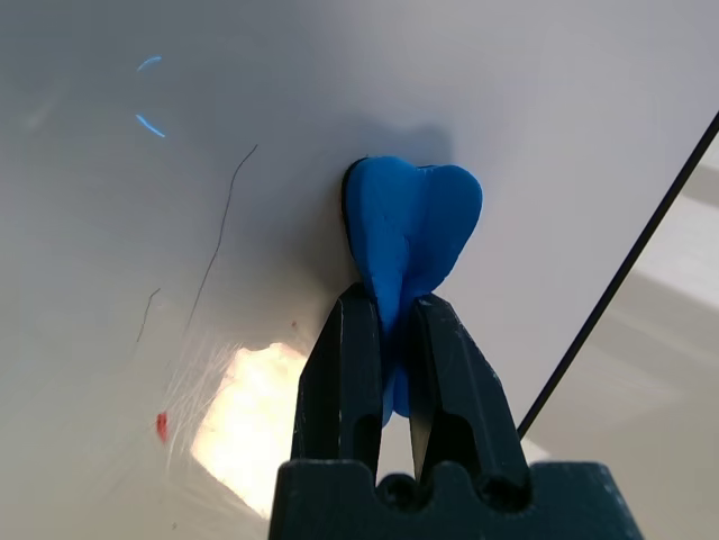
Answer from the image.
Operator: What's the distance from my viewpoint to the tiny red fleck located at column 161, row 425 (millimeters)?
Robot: 132 millimeters
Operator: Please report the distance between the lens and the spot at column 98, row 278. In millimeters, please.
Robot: 111 millimeters
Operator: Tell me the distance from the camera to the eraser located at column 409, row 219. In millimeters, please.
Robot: 115 millimeters
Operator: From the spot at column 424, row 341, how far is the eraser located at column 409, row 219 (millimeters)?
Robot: 34 millimeters
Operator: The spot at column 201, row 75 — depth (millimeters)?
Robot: 104 millimeters
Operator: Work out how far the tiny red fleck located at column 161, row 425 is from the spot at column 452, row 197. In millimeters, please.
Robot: 108 millimeters
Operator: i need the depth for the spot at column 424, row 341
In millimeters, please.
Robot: 98 millimeters
